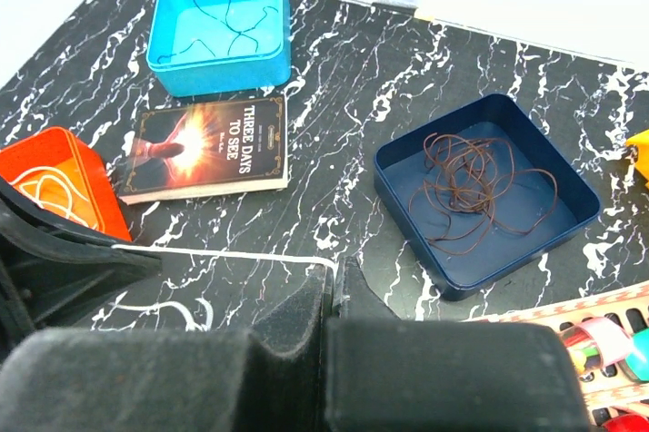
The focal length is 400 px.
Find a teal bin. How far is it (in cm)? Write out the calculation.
Pixel: (219, 41)
Endpoints: (148, 46), (290, 46)
Span in the image = 290 - 148 = 142 px
Actual span ≈ 19.7 cm
Distance from the camera = focal length × actual span / span in the image = 400 × 19.7 / 142 = 55.5 cm
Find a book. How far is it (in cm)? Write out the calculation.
Pixel: (208, 148)
Endpoints: (127, 157), (286, 141)
Span in the image = √((286 - 127)² + (157 - 141)²) = 160 px
Actual span ≈ 21.3 cm
Distance from the camera = focal length × actual span / span in the image = 400 × 21.3 / 160 = 53.2 cm
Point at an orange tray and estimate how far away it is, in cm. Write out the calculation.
Pixel: (74, 191)
Endpoints: (20, 142), (126, 227)
Span in the image = √((126 - 20)² + (227 - 142)²) = 136 px
Actual span ≈ 17.1 cm
Distance from the camera = focal length × actual span / span in the image = 400 × 17.1 / 136 = 50.3 cm
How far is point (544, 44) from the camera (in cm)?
56.0
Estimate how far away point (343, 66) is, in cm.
57.0
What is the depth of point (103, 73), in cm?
59.7
